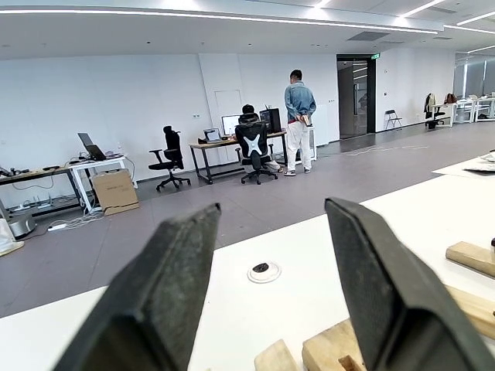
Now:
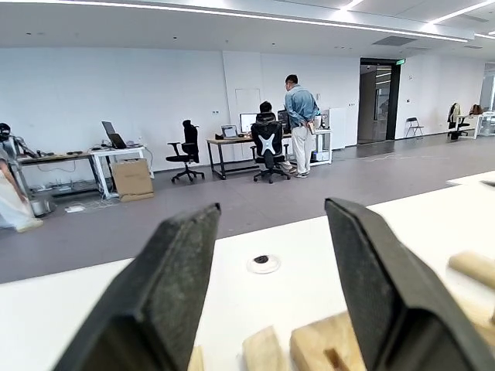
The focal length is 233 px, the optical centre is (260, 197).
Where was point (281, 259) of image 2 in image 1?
[281, 266]
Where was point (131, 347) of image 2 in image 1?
on the gripper
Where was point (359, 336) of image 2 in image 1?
on the gripper
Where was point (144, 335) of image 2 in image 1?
on the gripper
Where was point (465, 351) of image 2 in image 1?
on the gripper
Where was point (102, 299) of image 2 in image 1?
on the gripper
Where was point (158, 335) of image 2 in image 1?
on the gripper
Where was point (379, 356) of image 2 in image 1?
on the gripper
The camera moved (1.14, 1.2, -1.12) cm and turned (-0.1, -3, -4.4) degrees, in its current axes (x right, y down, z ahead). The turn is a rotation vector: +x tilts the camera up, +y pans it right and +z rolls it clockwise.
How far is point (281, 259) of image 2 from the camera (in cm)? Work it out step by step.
Same point in image 1: (281, 266)
Lens distortion: small
Corrected for the turn = (281, 266) rotated by (0.1, 3, 4.4) degrees = (288, 268)
Parallax in y = 268 − 259 = 9 px, too small to triangulate
Estimated depth ≈ 44.0 cm
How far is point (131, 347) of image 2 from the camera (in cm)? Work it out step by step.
Same point in image 1: it moves with the camera, so can't triangulate
Estimated depth ≈ 5.4 cm
